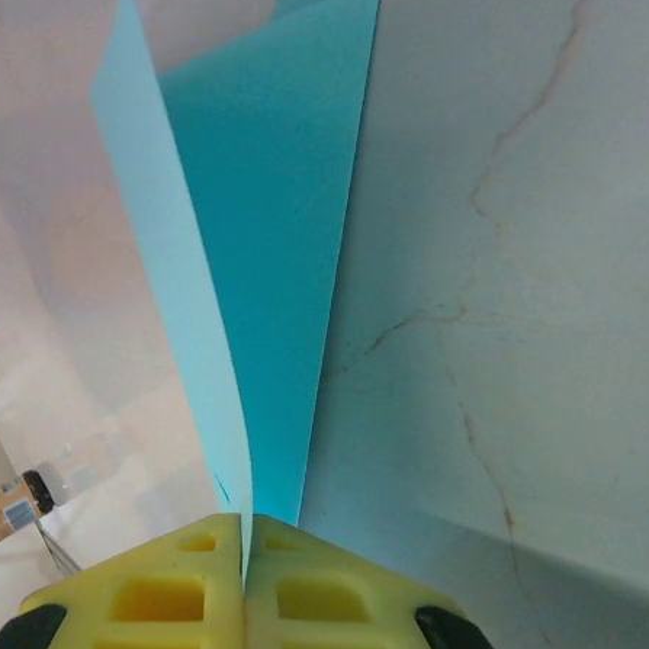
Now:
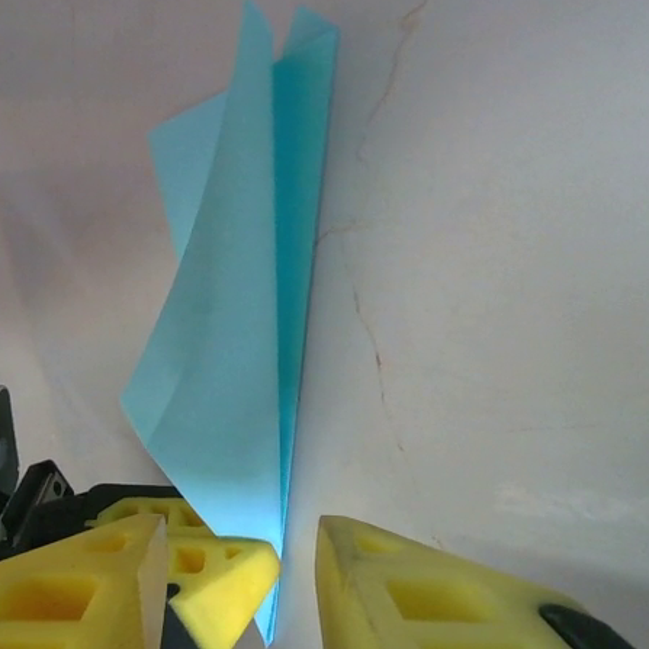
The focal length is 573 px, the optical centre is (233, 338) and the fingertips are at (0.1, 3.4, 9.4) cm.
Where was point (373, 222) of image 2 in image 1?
[495, 317]
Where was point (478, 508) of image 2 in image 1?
out of view
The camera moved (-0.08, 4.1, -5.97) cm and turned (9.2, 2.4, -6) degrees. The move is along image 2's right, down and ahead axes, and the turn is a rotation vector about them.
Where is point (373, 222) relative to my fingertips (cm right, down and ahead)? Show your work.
Same point in image 1: (495, 317)
Lens distortion: small
Without the rotation = (495, 317) rotated by (-9.2, -2.4, 6) degrees = (465, 435)
Disparity in y = 435 - 222 = 213 px
Pixels from centre = 435 - 338 = 97 px
Depth = (focal length * move down - pixels from centre * move ahead) / disparity = (573 * 4.1 - 97 * (-5.97)) / 213 = (2349.3 - (-579.09)) / 213 = 2928.39 / 213 = 13.7 cm
Right of the camera = (x - centre x) * depth / focal length = (373 - 233) * 13.7 / 573 = 3.3 cm
Down from the camera = (y - centre y) * depth / focal length = (222 - 338) * 13.7 / 573 = -2.8 cm
Offset = (right, down, depth) - fingertips = (3.3, -2.8, 13.7) - (0.1, 3.4, 9.4) = (3.2, -6.2, 4.3) cm
Between the fingers? no
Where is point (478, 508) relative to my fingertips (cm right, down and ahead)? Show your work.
Same point in image 1: out of view, so can't triangulate
Depth by eye: about 13.1 cm
Right of the camera = (x - centre x) * depth / focal length = (478 - 233) * 13.1 / 573 = 5.6 cm
Down from the camera = (y - centre y) * depth / focal length = (508 - 338) * 13.1 / 573 = 3.9 cm
Offset = (right, down, depth) - fingertips = (5.6, 3.9, 13.1) - (0.1, 3.4, 9.4) = (5.5, 0.5, 3.7) cm
Between the fingers? no
